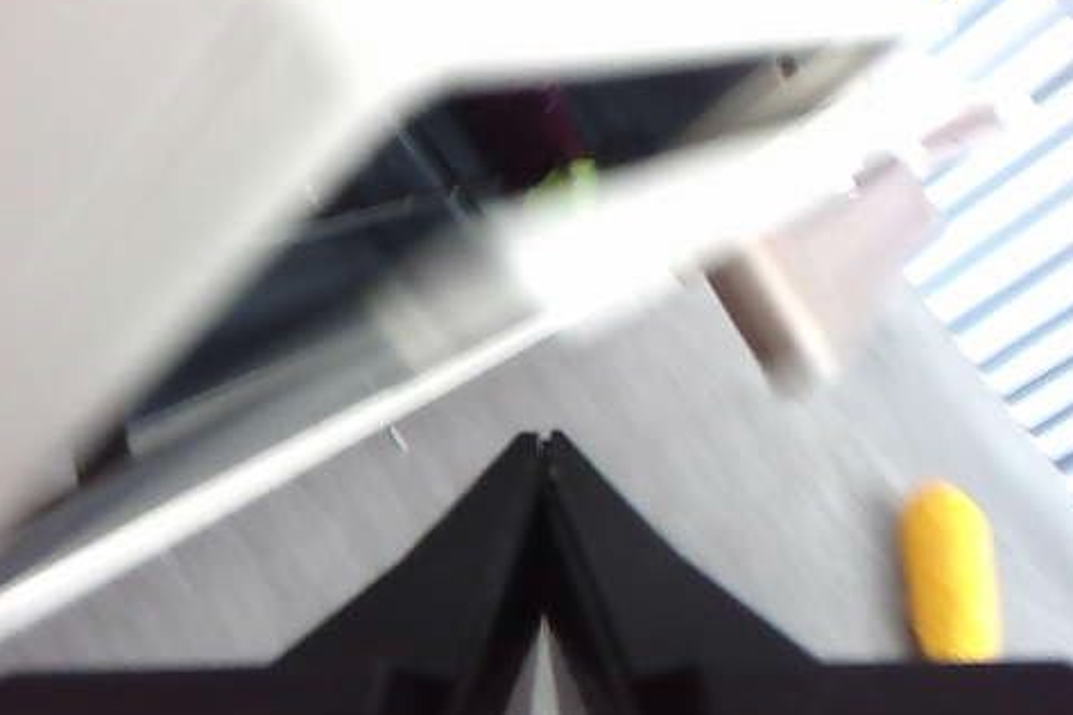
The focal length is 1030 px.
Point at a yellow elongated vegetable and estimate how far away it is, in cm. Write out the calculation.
Location: (947, 557)
Edges: (907, 577), (992, 567)
Size in pixels = sqrt((992 - 907)^2 + (577 - 567)^2) = 86 px
True size ≈ 4.5 cm
Depth = focal length * true size / size in pixels = 1030 * 4.5 / 86 = 53.9 cm
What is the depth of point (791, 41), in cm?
19.8
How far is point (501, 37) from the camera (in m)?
0.11
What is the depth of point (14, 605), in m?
0.22
